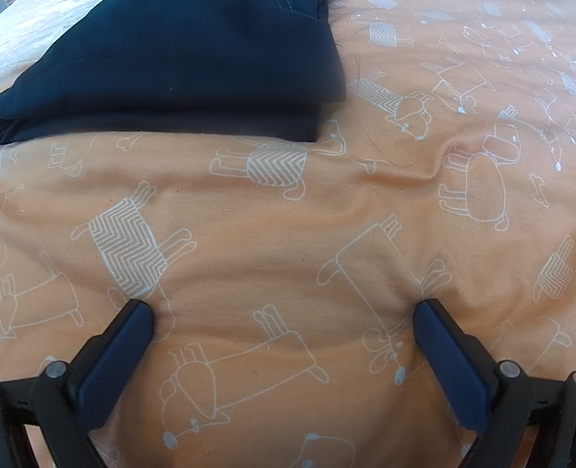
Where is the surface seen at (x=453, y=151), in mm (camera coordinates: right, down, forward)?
(77, -38, 124)

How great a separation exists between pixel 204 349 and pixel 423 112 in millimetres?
144

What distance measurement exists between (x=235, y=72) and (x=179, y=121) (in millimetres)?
37

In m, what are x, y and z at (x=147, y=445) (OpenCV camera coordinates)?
(-0.046, 0.072, 0.078)

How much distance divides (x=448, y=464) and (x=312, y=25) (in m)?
0.22

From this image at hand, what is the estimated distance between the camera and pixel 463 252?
4.07 inches

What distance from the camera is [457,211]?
111mm

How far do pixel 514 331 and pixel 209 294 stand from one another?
4.54 inches

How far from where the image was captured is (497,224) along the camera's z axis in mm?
108

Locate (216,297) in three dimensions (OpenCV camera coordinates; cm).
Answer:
(-2.4, 2.1, 9.9)

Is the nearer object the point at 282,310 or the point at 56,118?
the point at 282,310

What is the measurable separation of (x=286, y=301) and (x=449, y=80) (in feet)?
0.52

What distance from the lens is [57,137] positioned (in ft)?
0.45

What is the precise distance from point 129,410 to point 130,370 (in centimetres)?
2.0

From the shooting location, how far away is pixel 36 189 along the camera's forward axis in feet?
0.40

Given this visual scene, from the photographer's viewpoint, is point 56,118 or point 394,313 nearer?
point 394,313

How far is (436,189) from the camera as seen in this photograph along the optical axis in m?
0.12

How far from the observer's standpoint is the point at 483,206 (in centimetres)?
11.2

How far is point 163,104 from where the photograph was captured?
13.3 cm

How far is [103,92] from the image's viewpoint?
0.445ft
